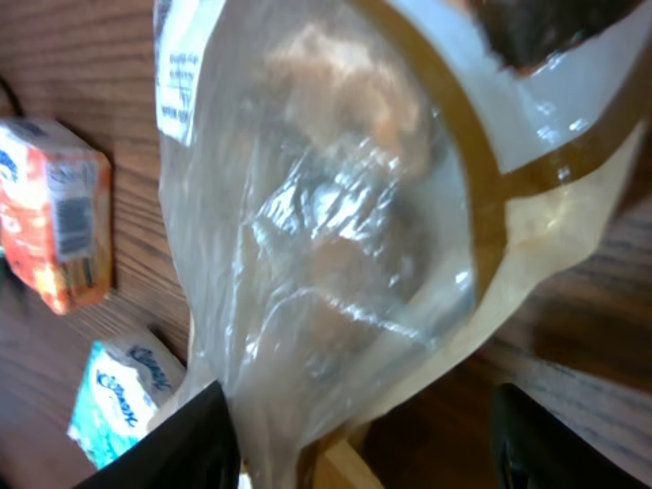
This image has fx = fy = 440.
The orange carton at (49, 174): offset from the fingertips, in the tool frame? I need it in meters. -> left: 0.127 meters / up: 0.025 meters / forward: 0.092 meters
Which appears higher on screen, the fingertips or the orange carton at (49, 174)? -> the orange carton at (49, 174)
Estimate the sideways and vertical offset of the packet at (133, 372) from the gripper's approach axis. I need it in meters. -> left: 0.098 meters / down: 0.049 meters
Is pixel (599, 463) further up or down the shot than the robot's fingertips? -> down
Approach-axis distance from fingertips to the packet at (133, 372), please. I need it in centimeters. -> 6.5 centimeters
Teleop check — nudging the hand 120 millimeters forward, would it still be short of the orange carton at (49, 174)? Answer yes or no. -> no
